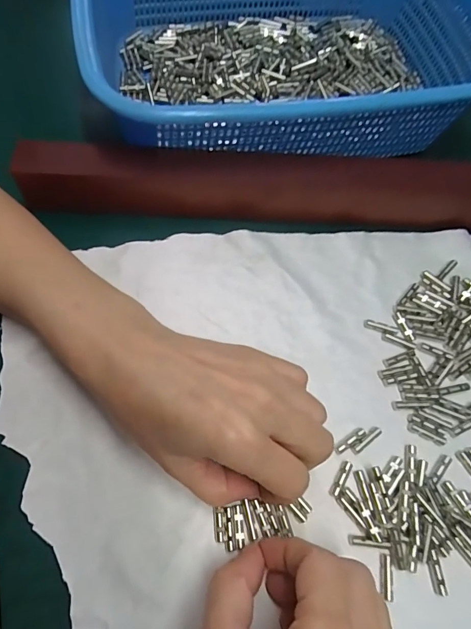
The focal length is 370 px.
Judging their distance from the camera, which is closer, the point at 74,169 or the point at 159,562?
the point at 159,562

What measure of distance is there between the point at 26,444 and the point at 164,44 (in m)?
0.334

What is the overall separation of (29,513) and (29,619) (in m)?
0.046

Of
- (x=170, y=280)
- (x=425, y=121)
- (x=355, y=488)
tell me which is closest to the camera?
(x=355, y=488)

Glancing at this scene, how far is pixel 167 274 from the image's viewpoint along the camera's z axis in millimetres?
249

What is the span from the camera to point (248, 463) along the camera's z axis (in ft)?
0.504

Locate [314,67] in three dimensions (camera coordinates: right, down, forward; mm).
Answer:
(61, -202, 321)

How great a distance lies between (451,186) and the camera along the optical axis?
27.2 centimetres

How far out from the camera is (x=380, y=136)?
27.7cm

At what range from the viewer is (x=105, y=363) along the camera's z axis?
0.544 feet

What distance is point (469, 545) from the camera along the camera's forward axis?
0.206 meters

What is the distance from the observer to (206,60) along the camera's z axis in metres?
0.309

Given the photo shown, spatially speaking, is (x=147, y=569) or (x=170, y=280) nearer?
(x=147, y=569)

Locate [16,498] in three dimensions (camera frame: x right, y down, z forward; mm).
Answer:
(-116, 97, 180)

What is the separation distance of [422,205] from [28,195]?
269 mm

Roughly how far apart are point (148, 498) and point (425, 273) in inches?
9.00

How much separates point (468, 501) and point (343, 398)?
80mm

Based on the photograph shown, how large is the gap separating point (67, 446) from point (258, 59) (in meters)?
0.318

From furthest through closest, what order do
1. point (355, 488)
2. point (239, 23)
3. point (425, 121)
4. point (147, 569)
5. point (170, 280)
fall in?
point (239, 23)
point (425, 121)
point (170, 280)
point (355, 488)
point (147, 569)

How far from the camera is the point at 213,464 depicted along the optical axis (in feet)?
0.595

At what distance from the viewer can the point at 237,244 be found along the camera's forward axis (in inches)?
10.27

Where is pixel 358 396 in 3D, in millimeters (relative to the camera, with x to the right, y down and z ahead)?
(71, 50, 235)
